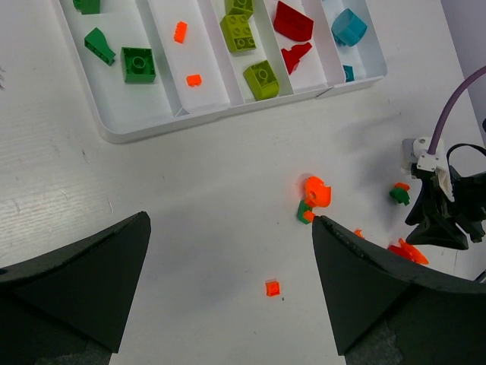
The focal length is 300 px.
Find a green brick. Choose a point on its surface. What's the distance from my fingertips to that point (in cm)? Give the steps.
Where the fingertips would meet: pixel (230, 219), depth ~ 14.9 cm
Green brick: pixel (260, 77), depth ~ 38.9 cm
Forward = object depth - fingertip depth = 38.9 - 14.9 = 24.0 cm
Right of the fingertips ~ 3.1 cm
Down from the fingertips ~ -15.7 cm
Straight-line distance = sqrt(forward**2 + right**2 + down**2) = sqrt(24.0**2 + 3.1**2 + (-15.7)**2) = 28.8 cm
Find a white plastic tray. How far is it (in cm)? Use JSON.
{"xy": [129, 112], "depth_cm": 33.2}
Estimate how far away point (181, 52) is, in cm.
36.7
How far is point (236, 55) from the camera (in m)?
0.402
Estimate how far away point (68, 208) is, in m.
0.298
